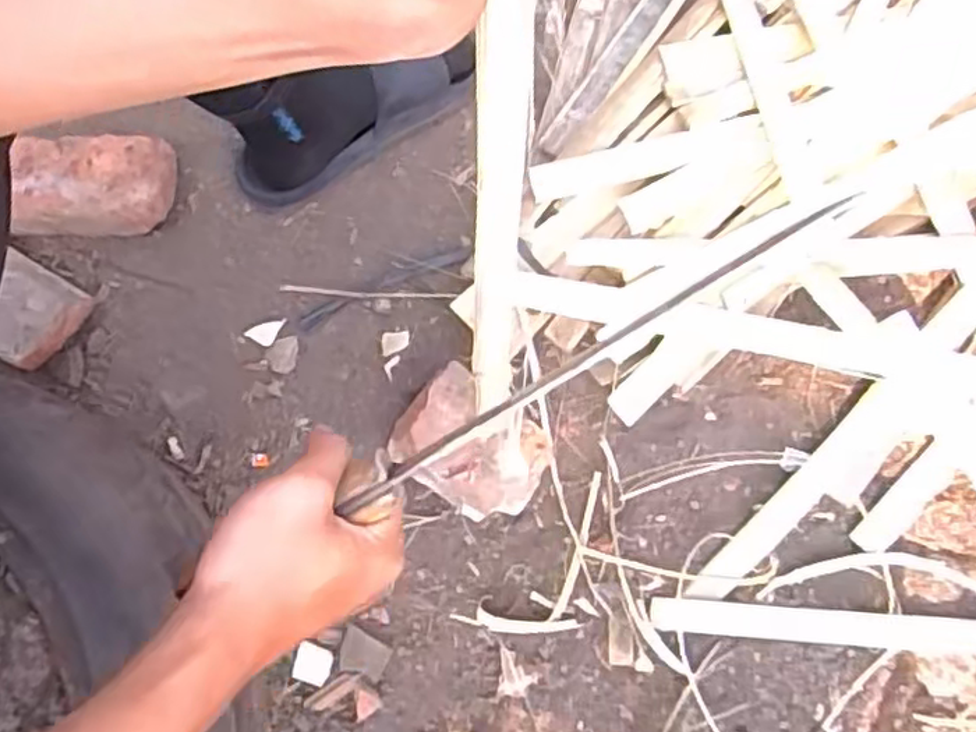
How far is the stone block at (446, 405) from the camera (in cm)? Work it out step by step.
Edge pixels: (410, 403), (531, 499)
True span ~ 12.8 cm
Span in the image = sqrt((531 - 410)**2 + (499 - 403)**2) = 154 px
Focal length ~ 820 px
Distance from the camera = focal length * true span / span in the image = 820 * 12.8 / 154 = 68.2 cm
